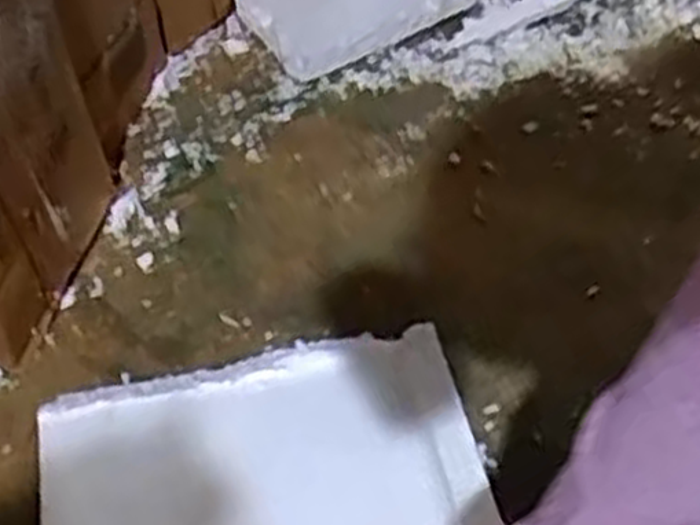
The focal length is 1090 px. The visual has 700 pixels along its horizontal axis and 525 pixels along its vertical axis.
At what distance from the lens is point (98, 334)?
68.9 centimetres

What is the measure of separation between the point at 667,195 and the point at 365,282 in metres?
0.223

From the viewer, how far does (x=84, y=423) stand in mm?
599

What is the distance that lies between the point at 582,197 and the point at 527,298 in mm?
110

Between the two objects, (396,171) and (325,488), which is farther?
(396,171)

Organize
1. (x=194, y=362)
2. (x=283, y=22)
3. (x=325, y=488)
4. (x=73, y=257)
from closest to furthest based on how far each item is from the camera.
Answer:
(x=325, y=488) < (x=194, y=362) < (x=73, y=257) < (x=283, y=22)

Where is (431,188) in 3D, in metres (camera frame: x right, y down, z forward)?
(0.058, -0.052, 0.778)

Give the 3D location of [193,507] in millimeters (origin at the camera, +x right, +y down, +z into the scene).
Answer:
(-81, 127, 559)

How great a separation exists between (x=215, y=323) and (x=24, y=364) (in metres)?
0.119

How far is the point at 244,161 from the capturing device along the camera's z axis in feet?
2.624

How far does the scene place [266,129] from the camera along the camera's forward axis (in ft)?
2.698

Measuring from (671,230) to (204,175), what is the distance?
330 millimetres

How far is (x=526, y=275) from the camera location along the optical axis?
0.712 m

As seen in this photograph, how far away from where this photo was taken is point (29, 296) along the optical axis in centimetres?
66.2

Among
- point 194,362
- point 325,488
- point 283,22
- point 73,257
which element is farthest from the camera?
point 283,22

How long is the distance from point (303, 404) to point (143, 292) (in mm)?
167

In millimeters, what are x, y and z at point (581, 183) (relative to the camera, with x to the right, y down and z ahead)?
(165, -56, 776)

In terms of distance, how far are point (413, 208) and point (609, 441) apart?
449mm

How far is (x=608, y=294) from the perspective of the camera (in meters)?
0.692

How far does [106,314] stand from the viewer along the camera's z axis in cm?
70.1

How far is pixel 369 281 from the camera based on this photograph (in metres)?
0.711

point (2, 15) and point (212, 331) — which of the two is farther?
point (212, 331)

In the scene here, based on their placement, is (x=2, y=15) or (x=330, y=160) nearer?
(x=2, y=15)
